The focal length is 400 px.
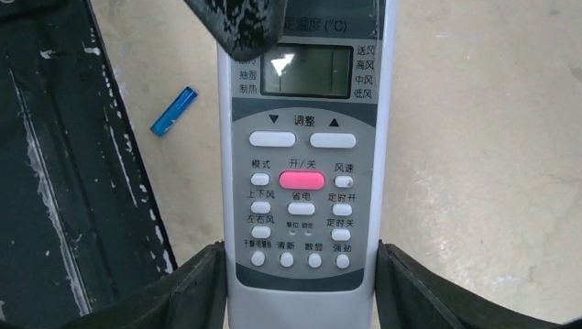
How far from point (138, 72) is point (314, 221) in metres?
0.231

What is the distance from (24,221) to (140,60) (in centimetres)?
13.9

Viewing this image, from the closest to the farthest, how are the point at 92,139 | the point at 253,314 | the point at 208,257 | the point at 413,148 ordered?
the point at 208,257 < the point at 253,314 < the point at 92,139 < the point at 413,148

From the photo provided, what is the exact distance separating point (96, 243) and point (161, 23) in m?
0.171

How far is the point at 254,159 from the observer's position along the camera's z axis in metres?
0.127

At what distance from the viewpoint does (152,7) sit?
31.2 centimetres

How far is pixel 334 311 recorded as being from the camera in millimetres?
140

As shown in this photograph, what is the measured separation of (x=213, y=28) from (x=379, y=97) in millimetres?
55

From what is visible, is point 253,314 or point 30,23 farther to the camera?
point 30,23

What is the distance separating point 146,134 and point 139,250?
8.5cm

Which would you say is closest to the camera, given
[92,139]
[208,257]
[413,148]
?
[208,257]

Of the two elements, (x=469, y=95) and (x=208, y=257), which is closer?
(x=208, y=257)

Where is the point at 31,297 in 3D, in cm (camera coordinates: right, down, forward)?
(-17.5, 9.0, 27.2)

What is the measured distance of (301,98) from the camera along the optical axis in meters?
0.121

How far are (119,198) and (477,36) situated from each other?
0.315m

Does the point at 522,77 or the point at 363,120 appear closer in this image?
the point at 363,120

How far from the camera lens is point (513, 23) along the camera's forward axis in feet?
1.101

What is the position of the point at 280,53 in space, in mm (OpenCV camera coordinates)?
(-3, -33, 118)

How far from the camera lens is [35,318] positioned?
0.271 meters

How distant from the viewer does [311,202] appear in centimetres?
12.9

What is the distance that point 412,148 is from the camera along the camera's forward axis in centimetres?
31.4

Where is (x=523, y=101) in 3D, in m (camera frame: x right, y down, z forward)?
(0.197, -0.053, 0.327)

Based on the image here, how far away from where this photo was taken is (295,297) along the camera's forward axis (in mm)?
139
